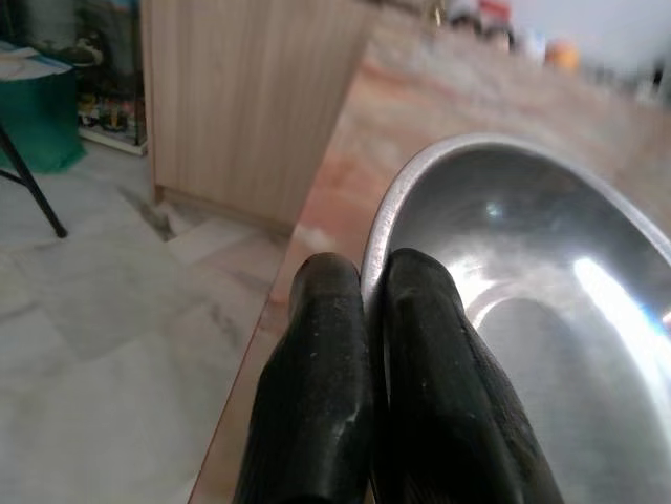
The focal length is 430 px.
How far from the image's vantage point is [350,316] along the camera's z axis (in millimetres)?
69

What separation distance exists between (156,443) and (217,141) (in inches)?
27.63

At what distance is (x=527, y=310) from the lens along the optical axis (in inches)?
6.77

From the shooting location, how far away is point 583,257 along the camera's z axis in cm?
17.8

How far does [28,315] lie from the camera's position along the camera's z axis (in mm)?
907

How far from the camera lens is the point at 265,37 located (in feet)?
2.932

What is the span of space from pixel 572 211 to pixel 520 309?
0.150ft

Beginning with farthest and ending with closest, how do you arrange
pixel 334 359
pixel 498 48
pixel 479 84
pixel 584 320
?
1. pixel 498 48
2. pixel 479 84
3. pixel 584 320
4. pixel 334 359

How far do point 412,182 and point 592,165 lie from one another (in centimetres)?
39.8

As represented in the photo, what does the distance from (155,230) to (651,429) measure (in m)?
1.208

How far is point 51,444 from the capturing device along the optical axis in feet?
2.565

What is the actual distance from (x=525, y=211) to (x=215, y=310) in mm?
961

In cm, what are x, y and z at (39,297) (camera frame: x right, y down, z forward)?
(-66.9, 10.2, 94.2)

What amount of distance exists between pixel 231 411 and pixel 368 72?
388mm

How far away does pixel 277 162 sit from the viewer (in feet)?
3.570

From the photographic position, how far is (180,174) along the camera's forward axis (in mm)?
1174

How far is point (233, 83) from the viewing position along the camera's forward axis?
0.969 meters

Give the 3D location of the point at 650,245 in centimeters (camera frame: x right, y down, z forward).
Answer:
(12.5, -0.3, 16.9)

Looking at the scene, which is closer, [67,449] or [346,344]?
[346,344]

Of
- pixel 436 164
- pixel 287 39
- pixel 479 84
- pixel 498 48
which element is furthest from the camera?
pixel 287 39

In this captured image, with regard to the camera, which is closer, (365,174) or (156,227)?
(365,174)

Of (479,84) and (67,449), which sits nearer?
(479,84)

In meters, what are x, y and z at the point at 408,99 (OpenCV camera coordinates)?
(0.068, -0.150, 0.416)
